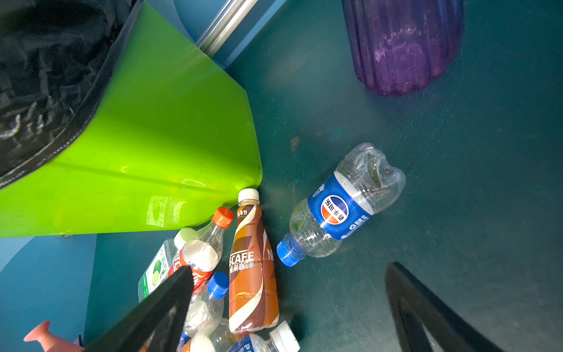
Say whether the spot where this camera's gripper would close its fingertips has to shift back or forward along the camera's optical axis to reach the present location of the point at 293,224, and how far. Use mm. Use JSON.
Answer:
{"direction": "forward", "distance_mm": 123}

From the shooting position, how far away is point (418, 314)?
0.073m

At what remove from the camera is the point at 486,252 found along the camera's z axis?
16.6 centimetres

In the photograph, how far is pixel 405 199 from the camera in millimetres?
209

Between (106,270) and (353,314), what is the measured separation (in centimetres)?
75.0

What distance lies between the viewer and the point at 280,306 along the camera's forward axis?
0.258m

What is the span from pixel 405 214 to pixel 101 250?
35.37 inches

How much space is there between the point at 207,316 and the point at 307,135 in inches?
11.18

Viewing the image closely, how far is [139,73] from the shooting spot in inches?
8.03

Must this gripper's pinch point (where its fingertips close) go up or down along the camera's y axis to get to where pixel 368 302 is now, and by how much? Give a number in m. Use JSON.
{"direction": "down", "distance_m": 0.086}

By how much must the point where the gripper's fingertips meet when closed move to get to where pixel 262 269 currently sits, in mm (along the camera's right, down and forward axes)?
(-24, 71, 145)

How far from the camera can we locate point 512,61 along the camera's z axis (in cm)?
18.7

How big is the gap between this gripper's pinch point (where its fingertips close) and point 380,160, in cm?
13.6

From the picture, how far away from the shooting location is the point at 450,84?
0.211m

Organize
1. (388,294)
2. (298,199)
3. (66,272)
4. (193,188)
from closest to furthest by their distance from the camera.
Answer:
(388,294)
(193,188)
(298,199)
(66,272)

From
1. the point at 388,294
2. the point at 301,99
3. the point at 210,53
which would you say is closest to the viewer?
the point at 388,294

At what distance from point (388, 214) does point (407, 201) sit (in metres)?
0.023

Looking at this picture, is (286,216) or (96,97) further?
(286,216)

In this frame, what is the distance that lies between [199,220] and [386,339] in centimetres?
31.6

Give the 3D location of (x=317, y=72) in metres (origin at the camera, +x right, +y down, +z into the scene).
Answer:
(0.056, -0.137, 0.321)

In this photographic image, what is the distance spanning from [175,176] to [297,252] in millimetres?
162

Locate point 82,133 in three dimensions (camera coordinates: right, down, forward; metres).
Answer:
(-0.153, -0.020, 0.151)

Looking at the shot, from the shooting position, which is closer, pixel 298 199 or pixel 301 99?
pixel 298 199

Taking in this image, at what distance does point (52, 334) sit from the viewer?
555mm

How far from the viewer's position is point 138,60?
210 millimetres

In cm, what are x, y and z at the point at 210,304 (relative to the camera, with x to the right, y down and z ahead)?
(-10.5, 19.4, 28.7)

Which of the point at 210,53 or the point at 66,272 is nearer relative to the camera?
the point at 210,53
